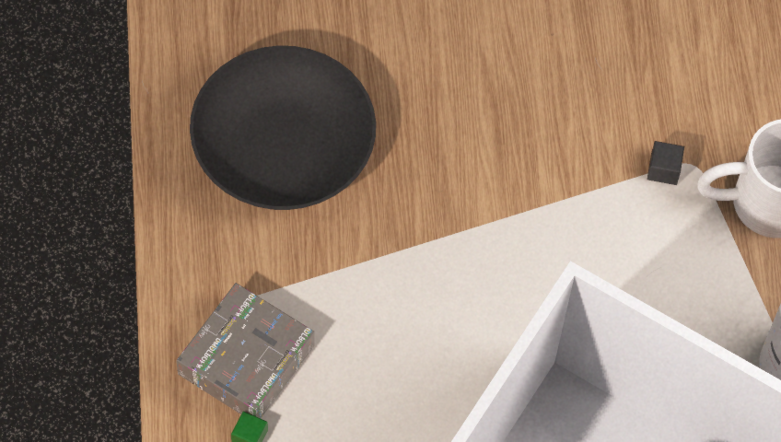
Tell me if pixel [314, 81] is beyond 1.7 meters from the camera.
Answer:
yes
Say the depth of the box at [245, 352]. No need to be exact.
Answer:
around 2.0 meters
Roughly how much farther back than the bowl at [283, 127] is pixel [29, 74]? No need to be exact.
Answer:
around 1.0 meters
What distance separates the box at [245, 352] from the mug at [753, 182]? No need to be exact.
Answer:
around 0.4 meters
